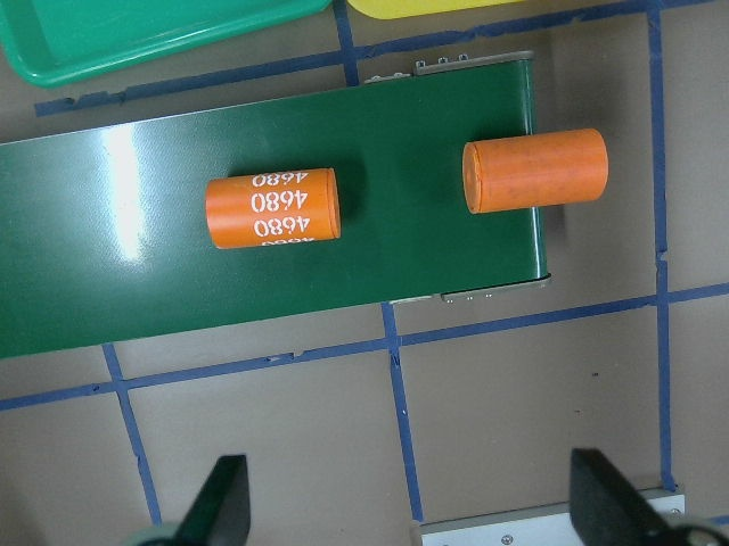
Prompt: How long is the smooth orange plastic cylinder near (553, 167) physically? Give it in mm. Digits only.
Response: 87

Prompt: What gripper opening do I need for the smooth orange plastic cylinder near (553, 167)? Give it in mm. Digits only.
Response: 43

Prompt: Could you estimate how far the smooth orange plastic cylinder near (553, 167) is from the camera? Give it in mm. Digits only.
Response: 326

